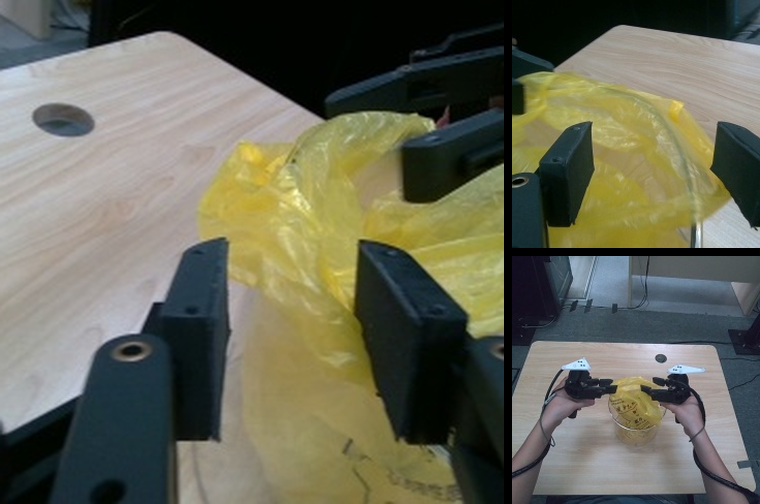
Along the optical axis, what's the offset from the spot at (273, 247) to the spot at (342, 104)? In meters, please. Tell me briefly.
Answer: by 0.079 m
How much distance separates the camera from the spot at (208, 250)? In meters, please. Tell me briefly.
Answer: 0.096 m, roughly.
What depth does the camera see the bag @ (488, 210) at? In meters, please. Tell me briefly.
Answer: Roughly 0.131 m from the viewpoint.
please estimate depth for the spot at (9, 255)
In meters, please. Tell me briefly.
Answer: 0.277 m, roughly.
